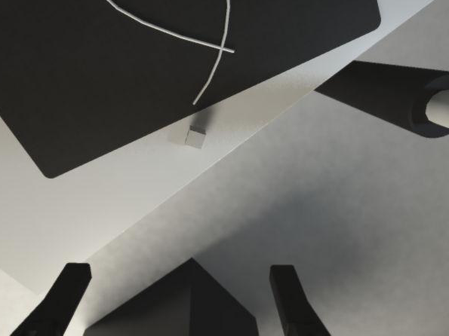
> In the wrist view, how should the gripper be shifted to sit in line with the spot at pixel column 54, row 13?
left 172 mm, then up 137 mm
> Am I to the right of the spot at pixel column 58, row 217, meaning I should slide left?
yes
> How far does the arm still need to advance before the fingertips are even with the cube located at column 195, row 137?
269 mm
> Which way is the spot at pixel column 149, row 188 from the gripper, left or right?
left
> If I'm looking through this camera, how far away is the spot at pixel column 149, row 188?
445 mm
